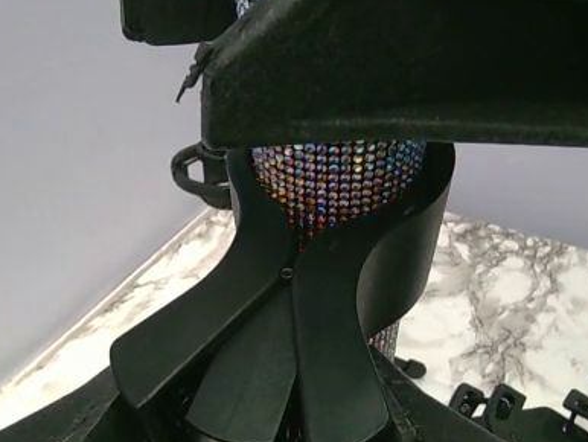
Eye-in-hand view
- Who's farther from the camera here, the point at (90, 346) or the point at (489, 226)?
- The point at (489, 226).
- Figure out the depth difference between the point at (182, 119) and the closer point at (445, 19)
Use centimetres.
- 59.6 centimetres.
- The point at (278, 80) — depth? Use centimetres.
- 8.4 centimetres.
- Find the distance between the point at (105, 76) and the camera. Use centimetres.
- 54.1 centimetres.
- Estimate depth: the point at (247, 169). Use centimetres.
- 14.2 centimetres.
